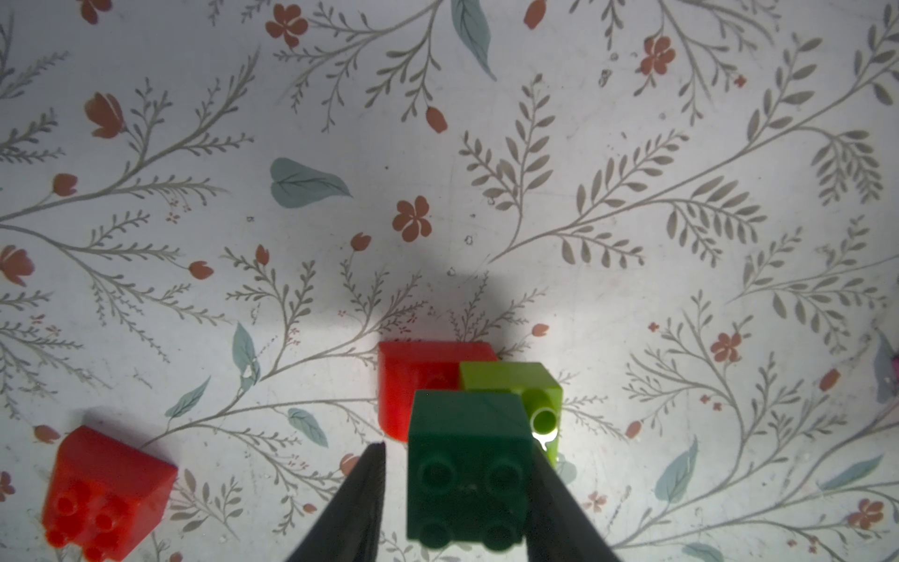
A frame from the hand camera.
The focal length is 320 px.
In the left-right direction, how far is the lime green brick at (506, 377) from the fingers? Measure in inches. 0.8 inches right
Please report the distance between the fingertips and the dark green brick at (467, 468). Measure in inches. roughly 0.7 inches
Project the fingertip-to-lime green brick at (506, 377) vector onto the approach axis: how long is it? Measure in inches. roughly 0.7 inches
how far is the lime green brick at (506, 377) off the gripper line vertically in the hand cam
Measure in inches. 0.6 inches up
